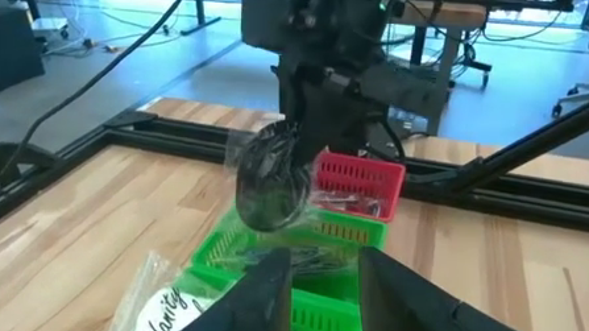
the green basket near (343, 232) less than 70 cm from the end effector fingertips
Write 1 for yes and 0 for no. -> 1
the red tray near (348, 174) less than 50 cm from the end effector fingertips
Write 1 for yes and 0 for no. -> 1
